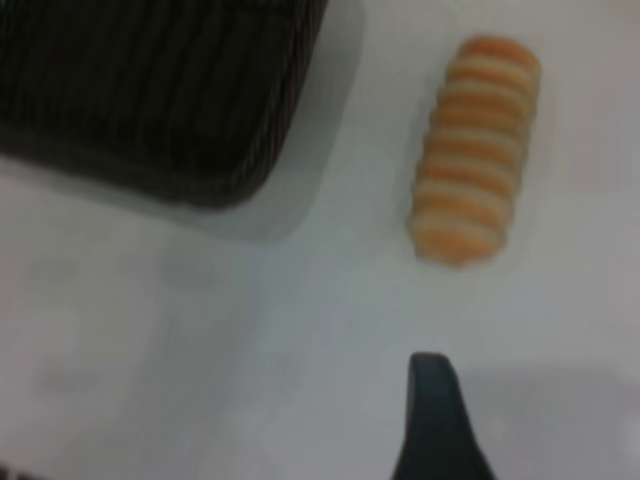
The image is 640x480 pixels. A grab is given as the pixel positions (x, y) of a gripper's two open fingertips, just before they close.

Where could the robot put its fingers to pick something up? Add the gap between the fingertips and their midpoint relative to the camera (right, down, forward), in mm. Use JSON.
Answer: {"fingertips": [[407, 144], [540, 168]], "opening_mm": 85, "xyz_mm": [103, -59, 401]}

